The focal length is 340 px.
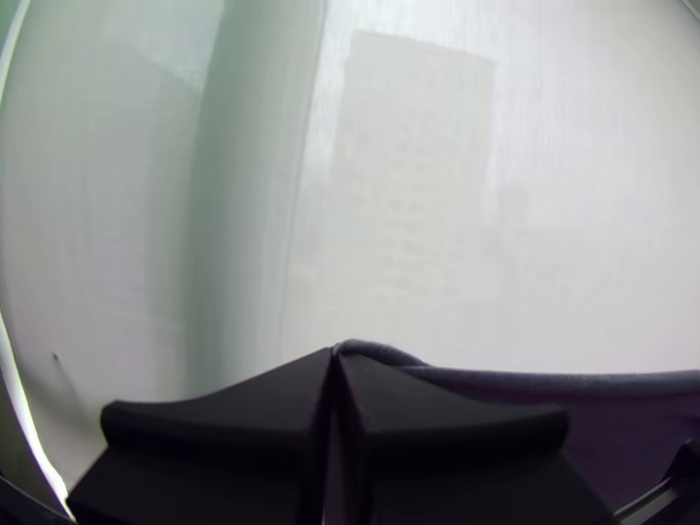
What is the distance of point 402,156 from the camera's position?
1.131 ft

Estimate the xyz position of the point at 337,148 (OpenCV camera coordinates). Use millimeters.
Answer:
(-12, -121, 342)

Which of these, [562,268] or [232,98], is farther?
[562,268]

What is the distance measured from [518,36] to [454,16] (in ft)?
0.287

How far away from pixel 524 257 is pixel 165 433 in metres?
0.409

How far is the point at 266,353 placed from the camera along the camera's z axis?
39.1 cm

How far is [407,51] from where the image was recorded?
31.9 centimetres

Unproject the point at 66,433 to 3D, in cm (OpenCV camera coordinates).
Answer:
(-57.5, 35.0, 43.2)

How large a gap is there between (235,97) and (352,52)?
0.139 m

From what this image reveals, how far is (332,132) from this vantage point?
0.338 meters

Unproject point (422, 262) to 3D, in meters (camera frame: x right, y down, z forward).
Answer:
(0.081, -0.001, 0.369)

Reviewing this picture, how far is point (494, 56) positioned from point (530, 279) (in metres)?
0.276

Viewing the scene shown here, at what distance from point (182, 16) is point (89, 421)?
2.201ft

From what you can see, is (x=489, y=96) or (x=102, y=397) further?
(x=102, y=397)

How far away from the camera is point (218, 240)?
36.0cm

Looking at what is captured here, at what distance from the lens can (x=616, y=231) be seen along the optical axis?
36.1cm

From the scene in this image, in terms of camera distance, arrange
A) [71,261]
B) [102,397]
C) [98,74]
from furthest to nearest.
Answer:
[102,397] → [71,261] → [98,74]

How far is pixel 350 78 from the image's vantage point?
12.83 inches

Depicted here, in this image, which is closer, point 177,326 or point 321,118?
point 321,118

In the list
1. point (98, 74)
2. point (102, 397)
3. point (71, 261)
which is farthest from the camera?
point (102, 397)

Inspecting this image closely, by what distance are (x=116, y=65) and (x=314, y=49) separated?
0.271m

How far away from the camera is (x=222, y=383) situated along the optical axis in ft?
1.313

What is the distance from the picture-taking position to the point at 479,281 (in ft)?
1.227
